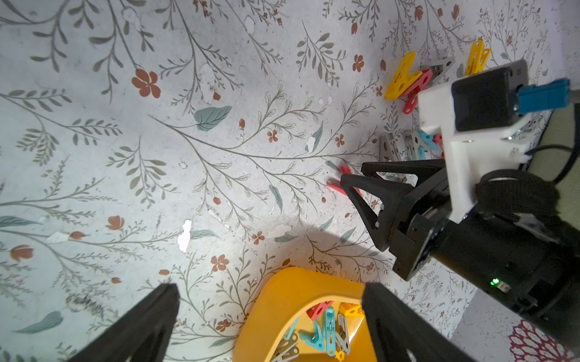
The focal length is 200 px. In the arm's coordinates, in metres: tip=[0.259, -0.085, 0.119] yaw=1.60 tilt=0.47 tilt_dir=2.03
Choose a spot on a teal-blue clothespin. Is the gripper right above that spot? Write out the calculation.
Teal-blue clothespin: pixel (315, 341)
Going straight down, the gripper lands at: (227, 205)
Error right in the image ~ 0.105 m
Error up in the image ~ -0.208 m
Image right, in the arm's axes = (cos(yaw), sin(yaw)) = (cos(1.60), sin(1.60)) = (-0.029, 1.000)
Image up, in the arm's axes = (-sin(yaw), cos(yaw)) = (-1.000, -0.029)
Move = error right * image right + error up * image up = 0.105 * (-0.029, 1.000) + (-0.208) * (-1.000, -0.029) = (0.205, 0.111) m
Target = tip + move = (0.259, -0.085) + (0.205, 0.111) = (0.464, 0.026) m
Distance to move = sqrt(0.205**2 + 0.111**2) = 0.233 m
Lined up (within 0.02 m)? 0.233 >= 0.02, so no
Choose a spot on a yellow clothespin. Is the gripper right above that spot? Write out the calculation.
Yellow clothespin: pixel (403, 79)
Going straight down, the gripper lands at: (227, 205)
Error right in the image ~ 0.211 m
Error up in the image ~ 0.114 m
Image right, in the arm's axes = (cos(yaw), sin(yaw)) = (cos(1.60), sin(1.60)) = (-0.029, 1.000)
Image up, in the arm's axes = (-sin(yaw), cos(yaw)) = (-1.000, -0.029)
Move = error right * image right + error up * image up = 0.211 * (-0.029, 1.000) + 0.114 * (-1.000, -0.029) = (-0.120, 0.208) m
Target = tip + move = (0.259, -0.085) + (-0.120, 0.208) = (0.139, 0.123) m
Distance to move = sqrt((-0.120)**2 + 0.208**2) = 0.240 m
Lined up (within 0.02 m)? 0.240 >= 0.02, so no
